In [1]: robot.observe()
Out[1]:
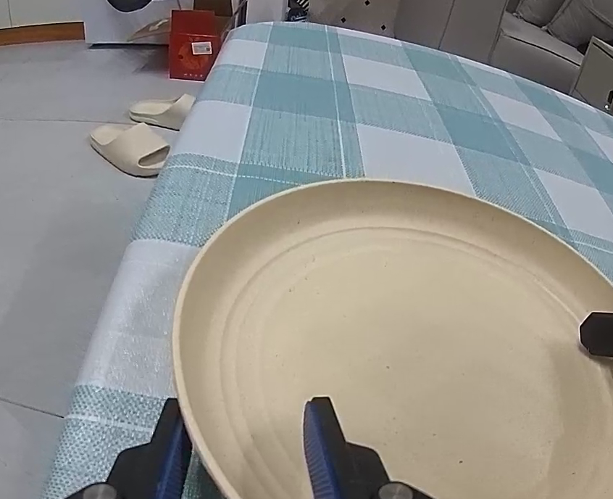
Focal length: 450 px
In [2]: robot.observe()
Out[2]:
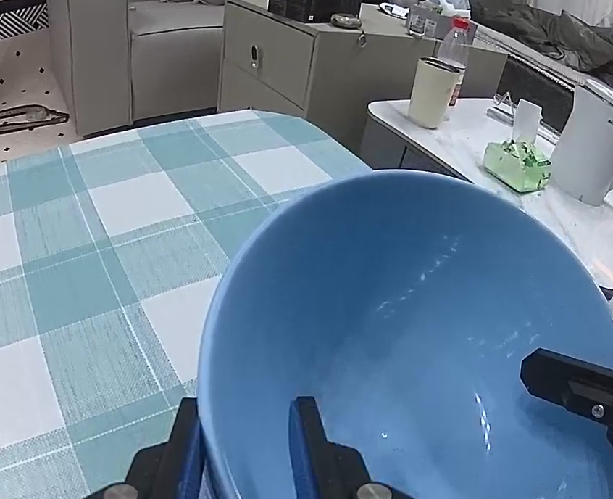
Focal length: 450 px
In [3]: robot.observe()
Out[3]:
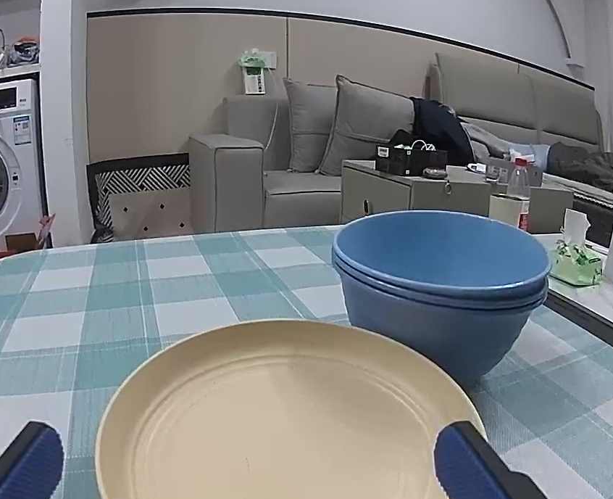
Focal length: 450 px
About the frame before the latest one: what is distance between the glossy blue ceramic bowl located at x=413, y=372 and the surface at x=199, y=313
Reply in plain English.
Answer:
Taking depth into account, the glossy blue ceramic bowl located at x=413, y=372 and the surface at x=199, y=313 are 158 mm apart.
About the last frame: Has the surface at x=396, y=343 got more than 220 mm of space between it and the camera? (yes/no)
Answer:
Yes.
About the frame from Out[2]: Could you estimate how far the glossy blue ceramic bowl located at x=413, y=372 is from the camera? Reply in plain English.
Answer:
Measured from the camera, the glossy blue ceramic bowl located at x=413, y=372 is 188 mm away.
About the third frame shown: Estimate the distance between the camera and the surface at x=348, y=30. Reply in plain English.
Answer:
Seen from the camera, the surface at x=348, y=30 lies at a depth of 2305 mm.
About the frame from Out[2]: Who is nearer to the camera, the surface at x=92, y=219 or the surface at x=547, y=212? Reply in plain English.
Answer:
Between the surface at x=547, y=212 and the surface at x=92, y=219, the nearer to the camera turns out to be the surface at x=92, y=219.
